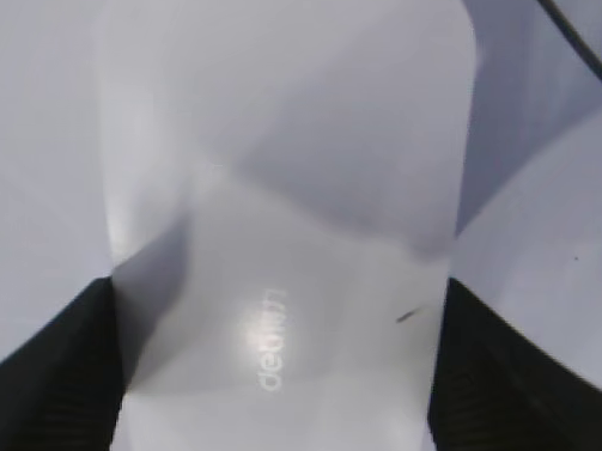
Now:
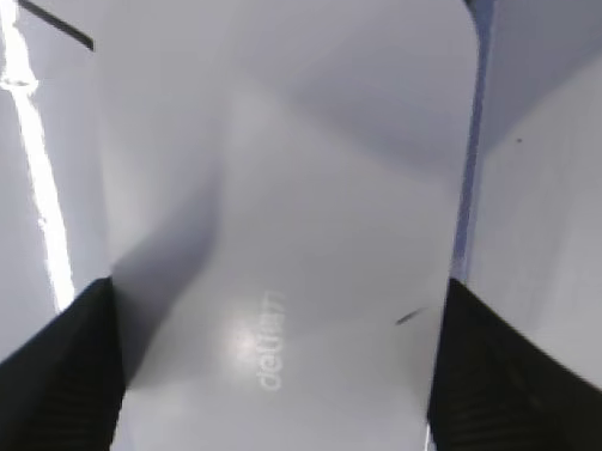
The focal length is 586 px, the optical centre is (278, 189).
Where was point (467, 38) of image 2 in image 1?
moved
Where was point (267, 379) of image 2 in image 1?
moved
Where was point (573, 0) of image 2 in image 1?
out of view
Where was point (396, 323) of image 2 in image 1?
moved
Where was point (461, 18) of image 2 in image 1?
moved
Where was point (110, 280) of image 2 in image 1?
on the gripper
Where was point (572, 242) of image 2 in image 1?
out of view
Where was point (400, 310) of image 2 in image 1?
moved
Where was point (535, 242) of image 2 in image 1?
out of view
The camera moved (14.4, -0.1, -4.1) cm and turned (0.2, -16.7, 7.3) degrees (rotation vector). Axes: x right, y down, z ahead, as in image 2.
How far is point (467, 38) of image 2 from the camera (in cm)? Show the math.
Match in image 1: it moved, so can't triangulate
Depth by eye ~ 8.8 cm
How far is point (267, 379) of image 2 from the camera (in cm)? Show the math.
Match in image 1: it moved, so can't triangulate
Depth by eye ~ 11.4 cm
